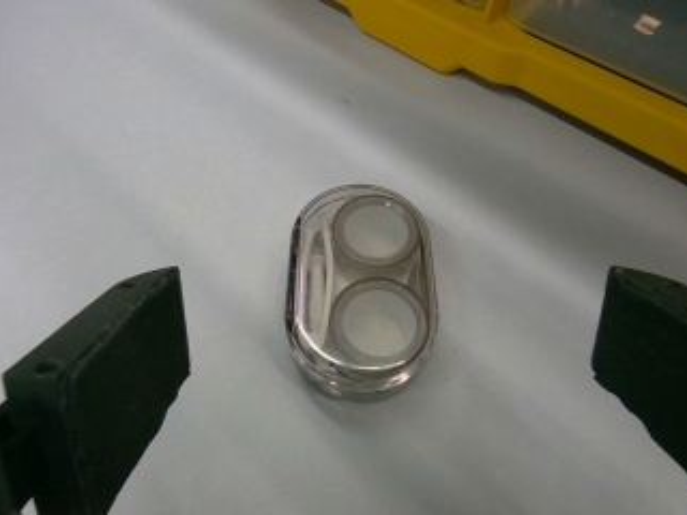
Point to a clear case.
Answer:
(361, 290)

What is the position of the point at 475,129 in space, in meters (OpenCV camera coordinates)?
(0.052, -0.050, 0.183)

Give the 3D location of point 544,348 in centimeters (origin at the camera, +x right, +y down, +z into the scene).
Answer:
(5.8, 2.6, 13.3)

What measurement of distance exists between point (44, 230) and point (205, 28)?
125 millimetres

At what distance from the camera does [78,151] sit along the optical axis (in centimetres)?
18.0

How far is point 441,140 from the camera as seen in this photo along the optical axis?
180mm

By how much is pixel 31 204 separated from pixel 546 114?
0.198 metres

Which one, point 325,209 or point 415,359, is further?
point 325,209

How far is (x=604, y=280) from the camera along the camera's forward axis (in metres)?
0.145

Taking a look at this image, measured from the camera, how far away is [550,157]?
0.174 metres

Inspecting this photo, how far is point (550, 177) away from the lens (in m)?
0.169

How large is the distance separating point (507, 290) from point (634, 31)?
0.315 ft

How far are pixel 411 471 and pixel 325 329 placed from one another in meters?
0.041

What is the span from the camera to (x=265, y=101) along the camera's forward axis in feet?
0.638

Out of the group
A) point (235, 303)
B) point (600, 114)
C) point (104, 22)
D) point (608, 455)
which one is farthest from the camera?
point (104, 22)

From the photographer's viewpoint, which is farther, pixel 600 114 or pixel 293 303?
pixel 600 114

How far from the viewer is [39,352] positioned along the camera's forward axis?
0.212ft

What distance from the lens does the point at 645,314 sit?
0.069 m
